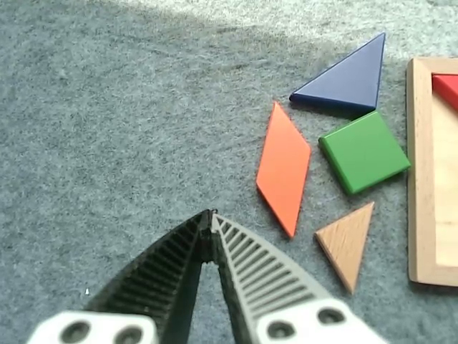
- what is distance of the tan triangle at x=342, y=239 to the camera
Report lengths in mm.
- 165 mm
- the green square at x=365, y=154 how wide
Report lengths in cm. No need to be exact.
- 4 cm
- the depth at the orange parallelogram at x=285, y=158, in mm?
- 174 mm
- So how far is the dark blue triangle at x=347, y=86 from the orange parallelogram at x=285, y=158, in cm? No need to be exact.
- 5 cm
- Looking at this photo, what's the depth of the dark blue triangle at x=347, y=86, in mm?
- 180 mm
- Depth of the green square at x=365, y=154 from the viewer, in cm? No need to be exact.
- 17 cm
